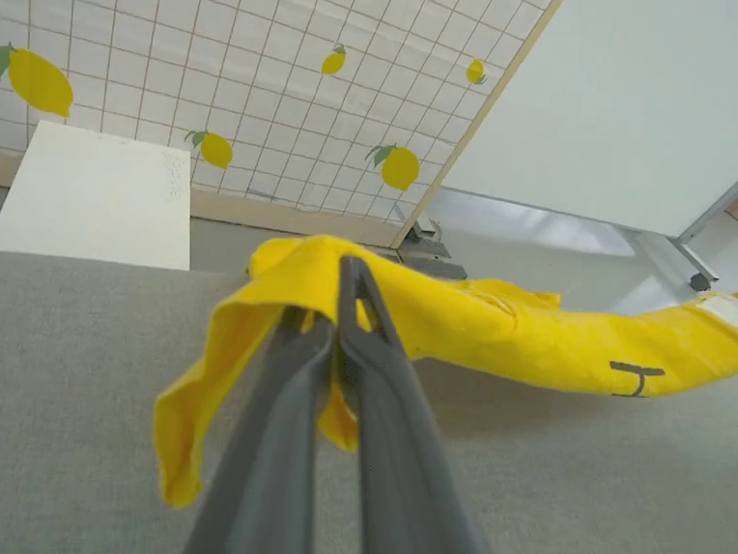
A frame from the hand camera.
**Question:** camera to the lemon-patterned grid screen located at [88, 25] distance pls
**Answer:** The lemon-patterned grid screen located at [88, 25] sits about 538 mm away.

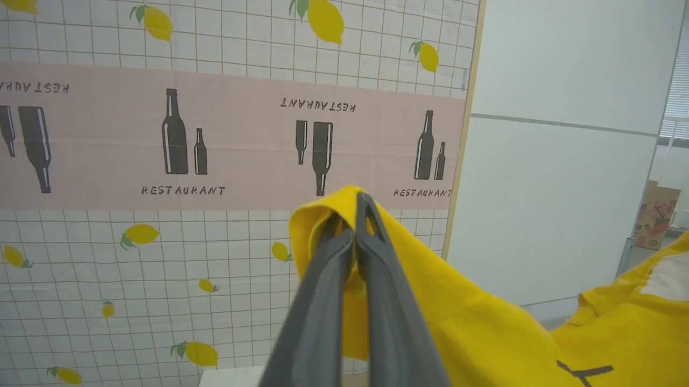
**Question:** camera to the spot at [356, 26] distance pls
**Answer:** The spot at [356, 26] sits about 577 mm away.

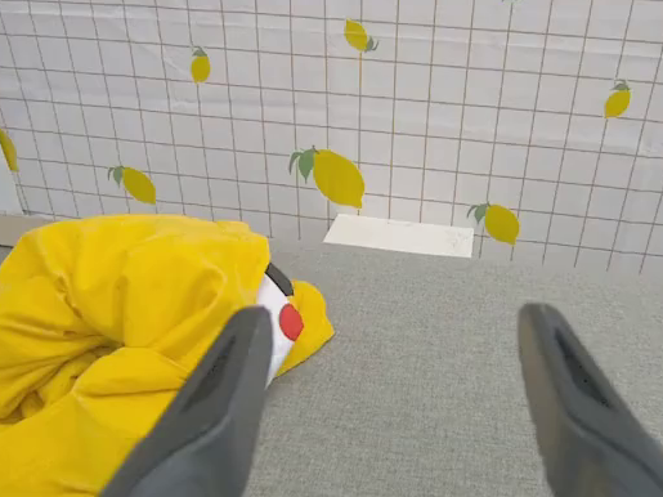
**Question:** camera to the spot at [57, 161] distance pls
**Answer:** The spot at [57, 161] sits about 1076 mm away.

